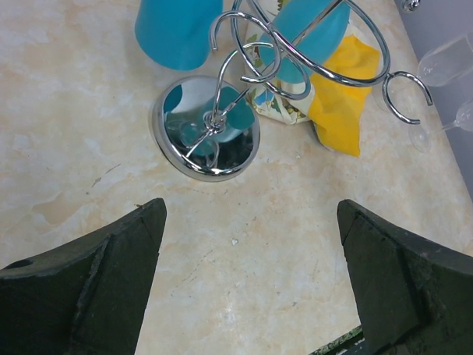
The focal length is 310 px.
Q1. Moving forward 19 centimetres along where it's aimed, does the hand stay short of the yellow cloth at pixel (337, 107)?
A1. yep

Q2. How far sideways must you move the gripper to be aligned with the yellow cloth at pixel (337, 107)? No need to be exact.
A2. right: 5 inches

